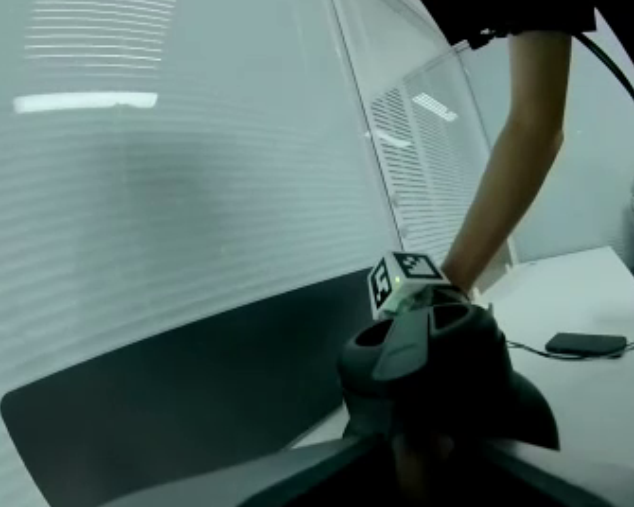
farther target (the spot at pixel (228,108), the spot at pixel (211,347))	The spot at pixel (228,108)
Euclidean distance the spot at pixel (228,108) to the spot at pixel (438,180)	78.8 cm
depth at the spot at pixel (438,180)	104.1 cm
